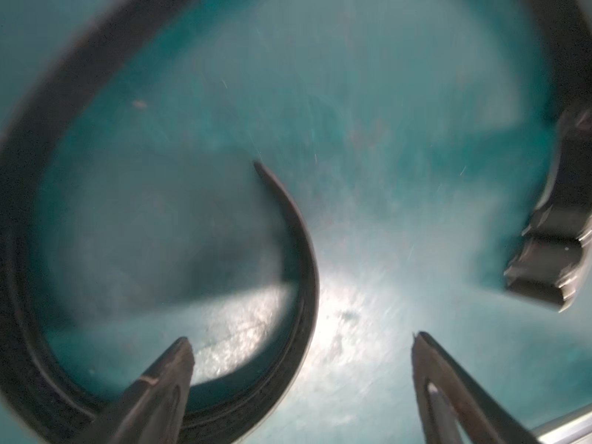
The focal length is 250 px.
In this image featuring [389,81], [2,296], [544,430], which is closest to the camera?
[2,296]

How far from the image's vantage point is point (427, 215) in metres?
0.194

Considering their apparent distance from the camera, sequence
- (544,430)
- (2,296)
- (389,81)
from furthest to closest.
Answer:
(544,430) > (389,81) > (2,296)

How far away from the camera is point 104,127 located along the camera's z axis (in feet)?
0.450

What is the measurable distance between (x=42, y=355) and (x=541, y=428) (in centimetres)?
37.8

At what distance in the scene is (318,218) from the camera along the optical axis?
6.73 inches

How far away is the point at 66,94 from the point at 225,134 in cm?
8.5

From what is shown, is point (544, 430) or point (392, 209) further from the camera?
point (544, 430)

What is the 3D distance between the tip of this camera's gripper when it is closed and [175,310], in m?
0.088

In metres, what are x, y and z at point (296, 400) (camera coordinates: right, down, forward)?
(0.000, 0.111, 0.168)

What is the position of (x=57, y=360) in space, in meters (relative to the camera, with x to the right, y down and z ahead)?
(-0.128, 0.070, 0.133)

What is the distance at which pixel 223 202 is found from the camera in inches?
6.08

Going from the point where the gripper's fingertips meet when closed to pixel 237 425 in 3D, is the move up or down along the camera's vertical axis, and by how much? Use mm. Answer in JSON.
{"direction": "down", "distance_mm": 61}

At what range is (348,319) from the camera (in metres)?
0.177

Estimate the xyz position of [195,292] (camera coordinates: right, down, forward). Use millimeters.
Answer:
(-61, 40, 151)

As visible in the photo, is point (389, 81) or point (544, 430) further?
point (544, 430)

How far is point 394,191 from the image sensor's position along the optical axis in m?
0.186

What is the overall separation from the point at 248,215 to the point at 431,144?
0.150m

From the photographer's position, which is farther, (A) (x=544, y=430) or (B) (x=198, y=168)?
(A) (x=544, y=430)

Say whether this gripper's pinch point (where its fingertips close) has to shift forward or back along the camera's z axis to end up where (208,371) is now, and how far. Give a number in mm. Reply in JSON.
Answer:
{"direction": "forward", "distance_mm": 57}

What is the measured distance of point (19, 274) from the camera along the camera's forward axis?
12.7 cm

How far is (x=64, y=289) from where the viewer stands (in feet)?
0.438

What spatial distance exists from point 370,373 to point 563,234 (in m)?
0.185

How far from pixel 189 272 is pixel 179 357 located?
0.071m

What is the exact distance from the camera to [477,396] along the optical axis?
70mm

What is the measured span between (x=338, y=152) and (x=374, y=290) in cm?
9.7

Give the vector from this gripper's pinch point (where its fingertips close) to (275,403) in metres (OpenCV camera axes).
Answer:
(-0.011, 0.050, 0.050)
